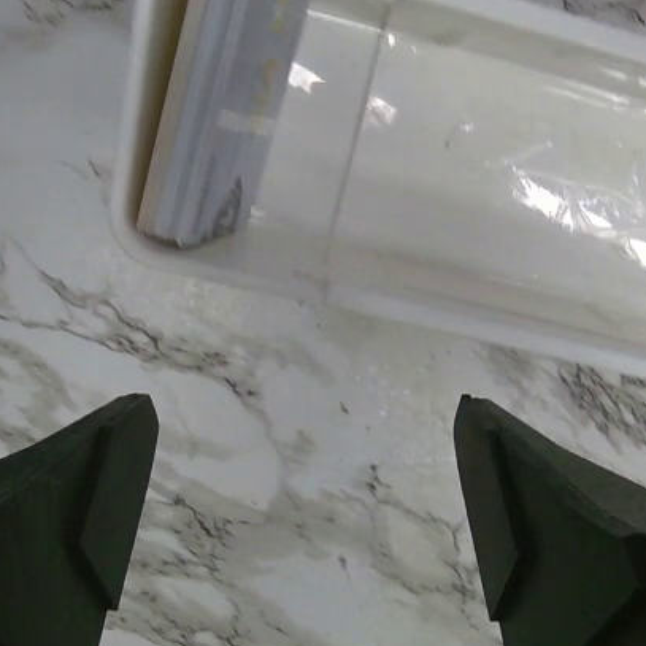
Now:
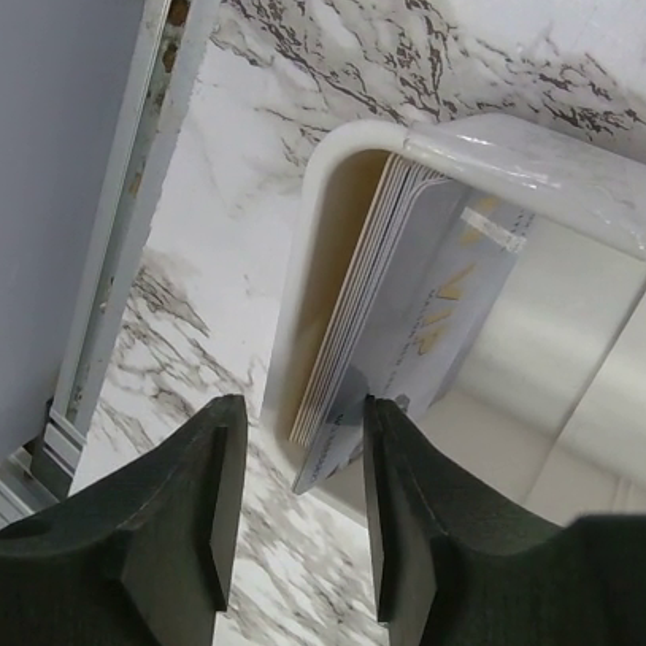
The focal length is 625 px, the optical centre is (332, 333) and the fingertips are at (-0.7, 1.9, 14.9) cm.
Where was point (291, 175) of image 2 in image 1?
[34, 33]
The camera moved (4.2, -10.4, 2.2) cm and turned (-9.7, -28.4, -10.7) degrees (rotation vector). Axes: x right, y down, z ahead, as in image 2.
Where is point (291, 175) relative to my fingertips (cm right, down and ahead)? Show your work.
Match in image 1: (34, 33)
Lens distortion: small
Corrected for the turn = (34, 33) rotated by (9.7, 28.4, 10.7) degrees = (421, -102)
Parallax in y = -102 - 175 = -277 px
Pixels from centre = -102 - 333 = -435 px
Depth = (focal length * move down - pixels from centre * move ahead) / parallax = (625 * (-10.4) - (-435) * 2.2) / (-277) = (-6500 - (-957)) / (-277) = -5543 / (-277) = 20.0 cm
Right of the camera = (x - centre x) * depth / focal length = (291 - 332) * 20.0 / 625 = -1.3 cm
Down from the camera = (y - centre y) * depth / focal length = (175 - 333) * 20.0 / 625 = -5.1 cm
From the fingertips = (right, down, depth) - fingertips = (-1.3, -5.1, 20.0) - (-0.7, 1.9, 14.9) = (-0.6, -7.0, 5.1) cm
Is that point where the fingertips would close? no
